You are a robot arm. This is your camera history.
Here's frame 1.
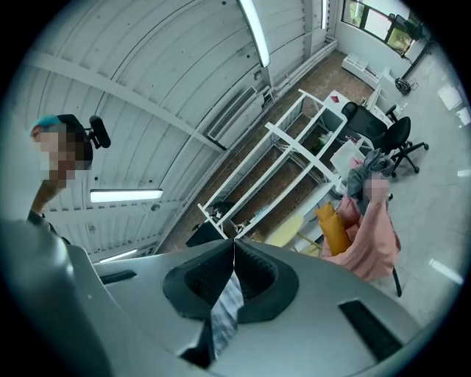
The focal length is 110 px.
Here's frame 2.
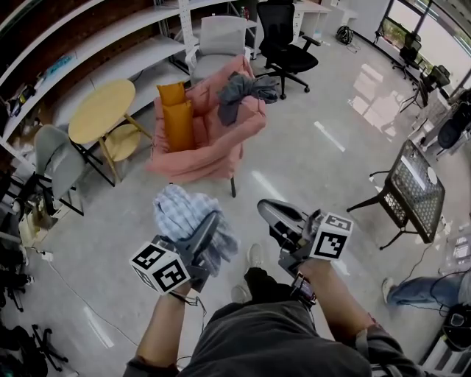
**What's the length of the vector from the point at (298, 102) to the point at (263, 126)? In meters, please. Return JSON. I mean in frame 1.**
{"result_m": 0.99}

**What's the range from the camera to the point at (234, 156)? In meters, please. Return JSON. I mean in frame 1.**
{"result_m": 2.69}

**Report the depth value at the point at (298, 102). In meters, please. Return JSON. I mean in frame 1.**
{"result_m": 1.56}

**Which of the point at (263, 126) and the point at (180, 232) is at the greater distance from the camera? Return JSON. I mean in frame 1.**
{"result": "point at (180, 232)"}

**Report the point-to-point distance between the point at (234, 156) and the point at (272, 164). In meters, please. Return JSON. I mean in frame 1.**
{"result_m": 0.94}

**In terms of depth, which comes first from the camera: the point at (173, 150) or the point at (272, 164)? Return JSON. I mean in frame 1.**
{"result": "point at (173, 150)"}

